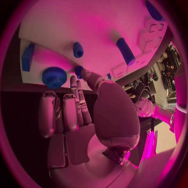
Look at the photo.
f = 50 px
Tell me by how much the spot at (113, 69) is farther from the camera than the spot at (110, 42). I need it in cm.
10cm

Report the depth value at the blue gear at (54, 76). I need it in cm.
9cm

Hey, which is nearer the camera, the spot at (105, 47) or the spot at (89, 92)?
The spot at (105, 47)

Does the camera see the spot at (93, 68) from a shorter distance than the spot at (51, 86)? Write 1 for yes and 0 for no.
0

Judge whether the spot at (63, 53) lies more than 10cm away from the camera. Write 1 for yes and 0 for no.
0

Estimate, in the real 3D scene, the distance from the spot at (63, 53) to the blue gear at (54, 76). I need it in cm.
5cm

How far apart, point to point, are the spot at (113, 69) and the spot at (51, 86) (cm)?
19cm

